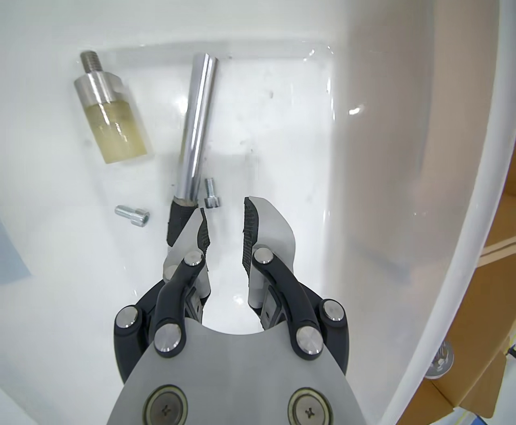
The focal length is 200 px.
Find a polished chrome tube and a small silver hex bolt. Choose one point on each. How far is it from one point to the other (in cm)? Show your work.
Polished chrome tube: at (197, 128), depth ≈ 12.8 cm
Small silver hex bolt: at (212, 194), depth ≈ 14.7 cm
Gap across the image ≈ 4.3 cm
Depth gap = 14.7 − 12.8 = 1.9 cm
Straight-line distance = √(gap across the image² + depth gap²) = √(4.3² + 1.9²) = 4.7 cm
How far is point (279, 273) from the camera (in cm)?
7.6
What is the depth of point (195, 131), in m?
0.128
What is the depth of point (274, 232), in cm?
9.3
